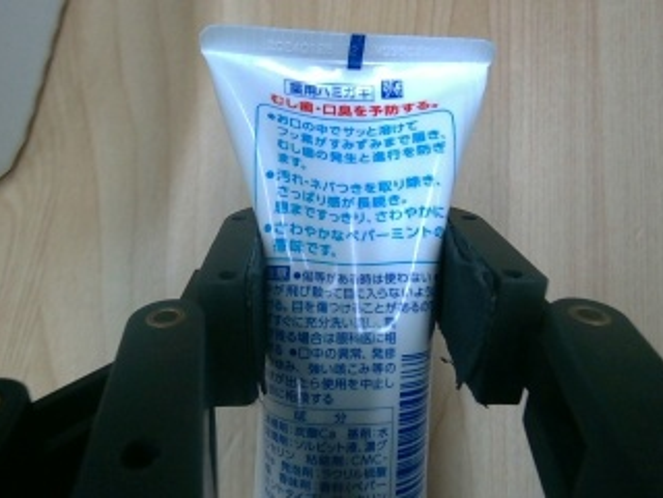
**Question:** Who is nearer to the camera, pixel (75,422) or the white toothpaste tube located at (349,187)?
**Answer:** pixel (75,422)

